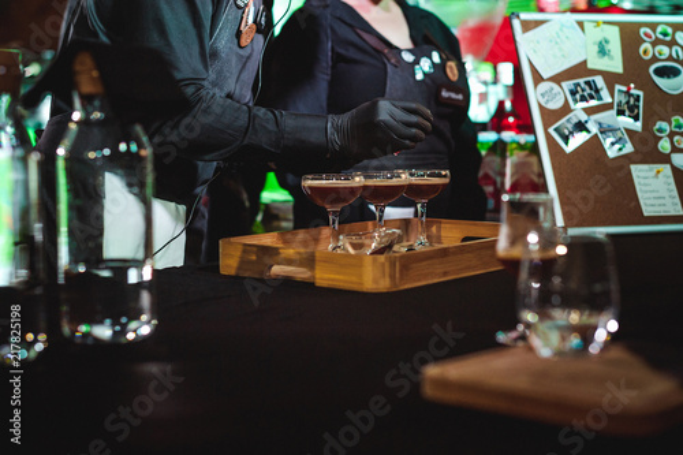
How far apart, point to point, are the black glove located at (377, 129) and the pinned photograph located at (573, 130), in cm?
46.2 cm.
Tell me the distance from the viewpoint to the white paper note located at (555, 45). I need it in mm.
2093 mm.
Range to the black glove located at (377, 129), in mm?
1792 mm.
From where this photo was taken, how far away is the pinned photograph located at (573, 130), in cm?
205.8 cm.
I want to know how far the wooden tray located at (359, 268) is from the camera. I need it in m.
1.381 m.
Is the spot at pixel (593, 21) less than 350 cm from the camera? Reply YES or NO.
YES.
